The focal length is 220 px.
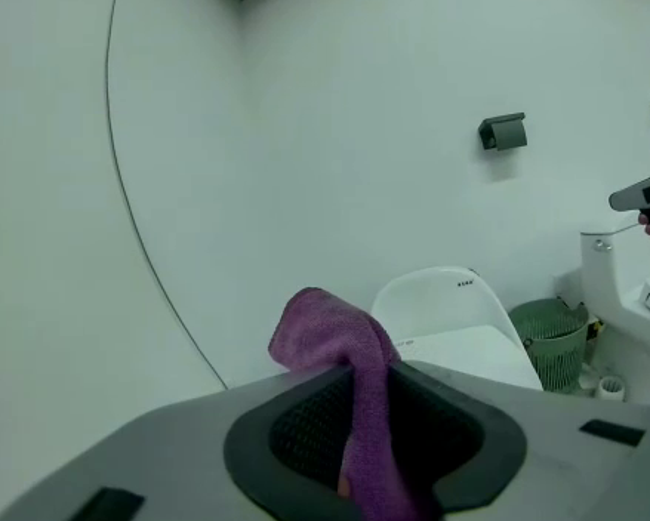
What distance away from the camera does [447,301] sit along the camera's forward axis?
59.7cm

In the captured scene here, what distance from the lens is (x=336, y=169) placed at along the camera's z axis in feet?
3.31

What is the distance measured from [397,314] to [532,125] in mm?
990

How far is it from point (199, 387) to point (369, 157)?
1.08m

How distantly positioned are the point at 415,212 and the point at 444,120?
43.1cm

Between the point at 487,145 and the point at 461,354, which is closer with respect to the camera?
the point at 461,354

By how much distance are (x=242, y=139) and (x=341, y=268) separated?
80.2 cm

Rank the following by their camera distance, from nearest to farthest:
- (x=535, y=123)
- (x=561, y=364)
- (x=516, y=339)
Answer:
(x=516, y=339) < (x=561, y=364) < (x=535, y=123)

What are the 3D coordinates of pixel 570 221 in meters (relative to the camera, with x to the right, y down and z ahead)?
(1.045, -0.167, 0.604)

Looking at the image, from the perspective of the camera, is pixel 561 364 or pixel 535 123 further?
pixel 535 123

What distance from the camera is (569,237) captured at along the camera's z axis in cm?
61.8

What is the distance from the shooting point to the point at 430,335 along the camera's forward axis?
59.3cm

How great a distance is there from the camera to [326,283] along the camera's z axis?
45.01 inches

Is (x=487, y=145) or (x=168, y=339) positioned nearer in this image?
(x=168, y=339)

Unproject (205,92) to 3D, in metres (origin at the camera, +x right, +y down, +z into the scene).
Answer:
(-0.561, -0.727, 0.817)

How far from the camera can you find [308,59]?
0.95 metres

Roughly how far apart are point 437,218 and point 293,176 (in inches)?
28.67

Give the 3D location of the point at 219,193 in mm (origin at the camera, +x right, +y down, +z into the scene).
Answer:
(-422, -262, 852)

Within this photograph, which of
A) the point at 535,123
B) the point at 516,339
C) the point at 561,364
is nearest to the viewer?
the point at 516,339

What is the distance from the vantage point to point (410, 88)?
0.79 m

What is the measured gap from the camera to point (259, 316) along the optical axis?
35.69 inches

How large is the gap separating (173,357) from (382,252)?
87.3 centimetres

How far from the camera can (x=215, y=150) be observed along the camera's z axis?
856mm
